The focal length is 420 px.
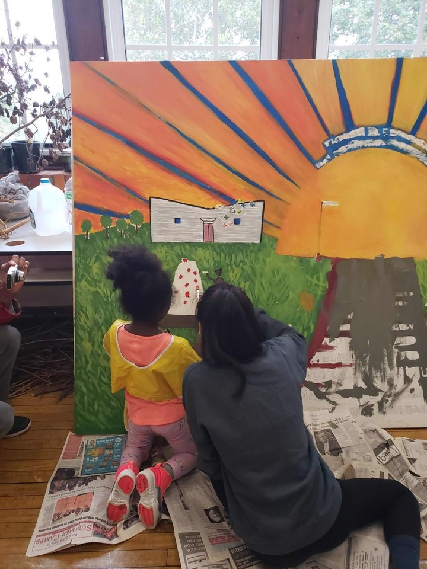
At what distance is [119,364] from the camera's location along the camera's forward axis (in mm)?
1291

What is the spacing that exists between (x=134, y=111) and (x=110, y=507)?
1.17 metres

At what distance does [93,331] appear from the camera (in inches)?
56.9

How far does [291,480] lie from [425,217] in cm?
97

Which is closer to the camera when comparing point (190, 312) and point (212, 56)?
point (190, 312)

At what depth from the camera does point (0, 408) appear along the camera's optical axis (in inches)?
50.6

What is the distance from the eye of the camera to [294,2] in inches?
77.8

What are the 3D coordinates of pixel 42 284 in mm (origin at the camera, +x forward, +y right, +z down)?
(1827, -743, -1)

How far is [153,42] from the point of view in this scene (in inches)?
83.6

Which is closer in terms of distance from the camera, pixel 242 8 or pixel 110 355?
pixel 110 355

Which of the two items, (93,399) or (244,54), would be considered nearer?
(93,399)

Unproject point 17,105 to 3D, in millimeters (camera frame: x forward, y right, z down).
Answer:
(2156, -1004, -919)

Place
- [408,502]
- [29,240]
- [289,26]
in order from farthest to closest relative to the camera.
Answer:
[289,26]
[29,240]
[408,502]

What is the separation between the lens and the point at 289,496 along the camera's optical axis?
95 centimetres

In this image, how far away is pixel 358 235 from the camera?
142 centimetres

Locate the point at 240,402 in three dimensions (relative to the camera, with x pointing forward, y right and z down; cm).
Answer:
(94, 6, 26)

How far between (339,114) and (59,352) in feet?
5.24

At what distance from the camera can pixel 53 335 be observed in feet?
7.07

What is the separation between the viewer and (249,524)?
1015 millimetres

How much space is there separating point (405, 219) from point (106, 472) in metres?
1.30

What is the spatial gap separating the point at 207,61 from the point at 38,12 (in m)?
1.31

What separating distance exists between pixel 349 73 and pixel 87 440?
59.0 inches

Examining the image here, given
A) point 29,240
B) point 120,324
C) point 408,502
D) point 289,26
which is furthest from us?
point 289,26
